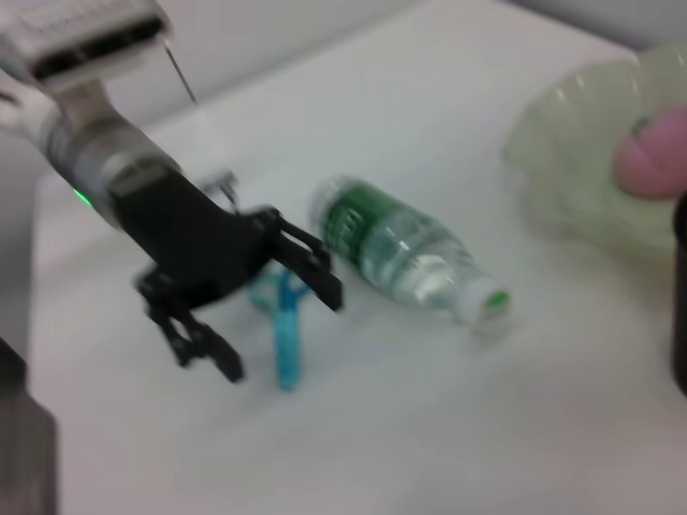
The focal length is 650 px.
More than 300 mm between the camera and the scissors located at column 284, row 348?
Options: Yes | No
Yes
The spot at pixel column 448, row 147 farther than the bottle located at column 408, row 252 by?
Options: 174 mm | 312 mm
174 mm
The spot at pixel column 363, row 121 farther than the spot at pixel column 389, row 304 by?
Options: 218 mm | 25 mm | 51 mm | 106 mm
218 mm
How far apart, point to point, are the spot at pixel column 511, row 412 and the bottle located at column 408, row 252?
Options: 117 mm | 246 mm
117 mm
